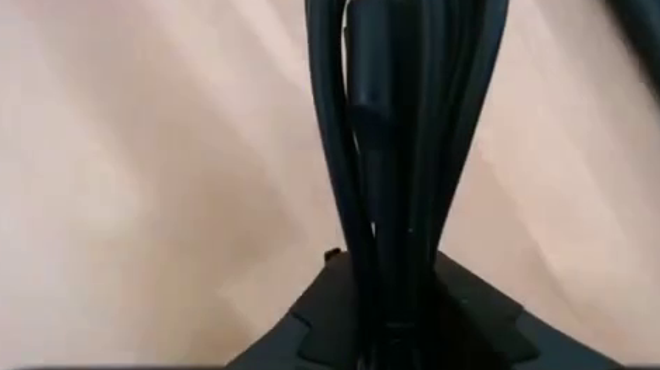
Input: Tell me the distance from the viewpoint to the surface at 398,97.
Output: about 85 millimetres
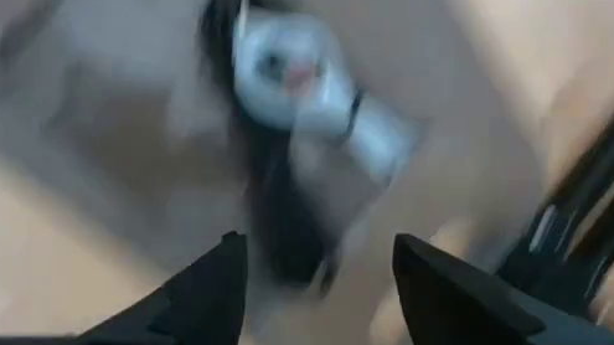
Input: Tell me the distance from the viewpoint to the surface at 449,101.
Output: about 236 millimetres
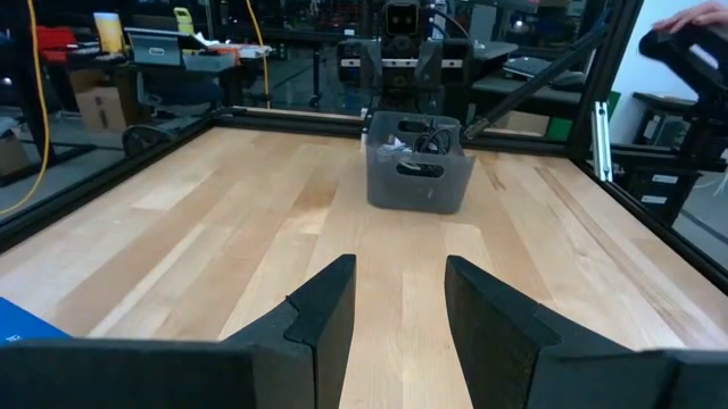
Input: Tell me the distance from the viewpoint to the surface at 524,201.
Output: about 521 millimetres
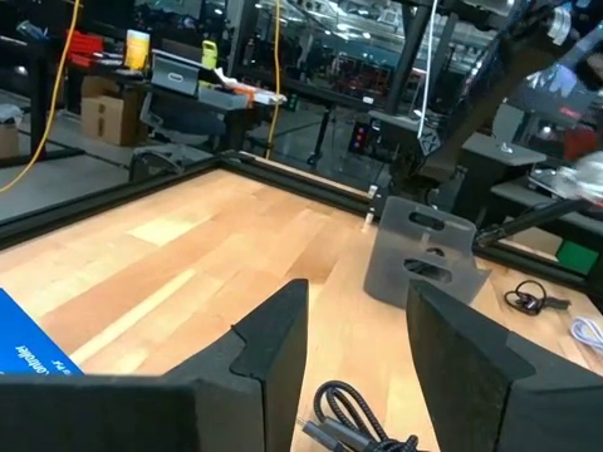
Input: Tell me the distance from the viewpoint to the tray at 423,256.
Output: about 457 millimetres
